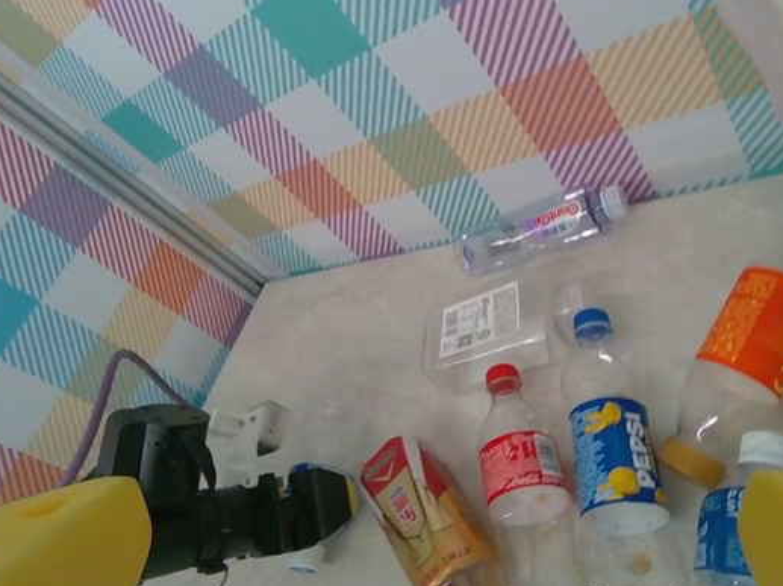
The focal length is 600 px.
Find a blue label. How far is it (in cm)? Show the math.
Location: (615, 467)
Opposite edges: (611, 398), (622, 500)
Apparent size = √((622 − 611)² + (500 − 398)²) = 103 px
Physical size ≈ 7.2 cm
Depth = focal length × physical size / apparent size = 600 × 7.2 / 103 = 41.9 cm
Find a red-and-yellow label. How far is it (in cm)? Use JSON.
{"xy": [770, 317], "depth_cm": 38.4}
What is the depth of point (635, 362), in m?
0.483
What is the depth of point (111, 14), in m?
0.618
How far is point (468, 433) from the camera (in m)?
0.553
